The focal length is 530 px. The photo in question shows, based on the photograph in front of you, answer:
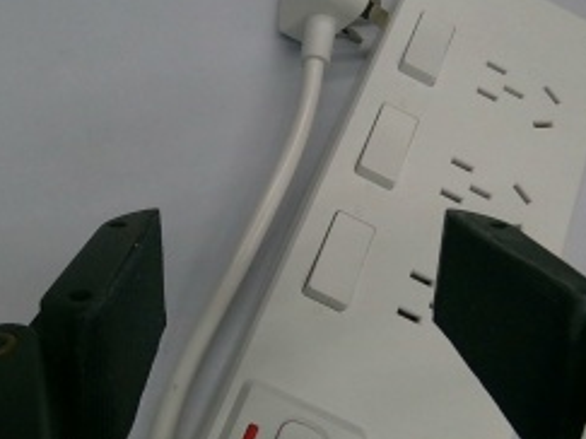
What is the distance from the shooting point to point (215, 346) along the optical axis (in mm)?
169

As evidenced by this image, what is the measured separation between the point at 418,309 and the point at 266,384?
5.2 centimetres

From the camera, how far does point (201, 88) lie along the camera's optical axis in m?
0.197

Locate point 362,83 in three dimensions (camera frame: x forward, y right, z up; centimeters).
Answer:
(18.3, 2.4, 4.6)

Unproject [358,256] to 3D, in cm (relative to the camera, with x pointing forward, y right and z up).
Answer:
(16.2, 2.0, -1.2)

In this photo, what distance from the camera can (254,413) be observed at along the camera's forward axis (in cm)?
14.1

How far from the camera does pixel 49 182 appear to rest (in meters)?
0.174

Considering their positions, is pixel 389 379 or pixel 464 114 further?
pixel 464 114

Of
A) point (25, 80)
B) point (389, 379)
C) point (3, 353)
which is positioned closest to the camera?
point (3, 353)

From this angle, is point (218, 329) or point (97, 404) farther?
point (218, 329)

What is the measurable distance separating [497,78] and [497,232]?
11.8cm

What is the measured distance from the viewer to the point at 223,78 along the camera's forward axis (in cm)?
20.0

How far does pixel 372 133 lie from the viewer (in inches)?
6.91

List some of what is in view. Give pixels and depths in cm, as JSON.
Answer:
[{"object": "white power strip", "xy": [464, 182], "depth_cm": 17.9}]

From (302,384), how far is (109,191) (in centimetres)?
9.2

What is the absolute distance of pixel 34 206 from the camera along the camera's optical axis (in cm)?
17.1

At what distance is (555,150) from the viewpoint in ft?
0.625

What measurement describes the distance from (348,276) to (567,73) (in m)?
0.119
